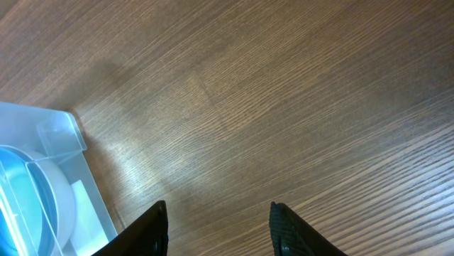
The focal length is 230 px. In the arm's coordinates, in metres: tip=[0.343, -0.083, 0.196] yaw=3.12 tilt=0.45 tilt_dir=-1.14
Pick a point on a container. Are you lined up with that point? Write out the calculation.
Container: pixel (55, 221)
Spot straight below the gripper: (259, 150)
Offset right in the picture ≈ -0.259 m
Offset up in the picture ≈ -0.096 m
Picture right, in the arm's axes = (cos(yaw), sin(yaw)) = (cos(3.12), sin(3.12)) = (-1.000, 0.022)
Picture up, in the arm's axes = (-sin(yaw), cos(yaw)) = (-0.022, -1.000)
Move = offset right × picture right + offset up × picture up = -0.259 × (-1.000, 0.022) + (-0.096) × (-0.022, -1.000) = (0.261, 0.090) m
New position = tip + move = (0.343, -0.083) + (0.261, 0.090) = (0.604, 0.007) m
Length of the move = √(0.261² + 0.090²) = 0.276 m
Lined up (within 0.02 m)? 0.276 ≥ 0.02, so no
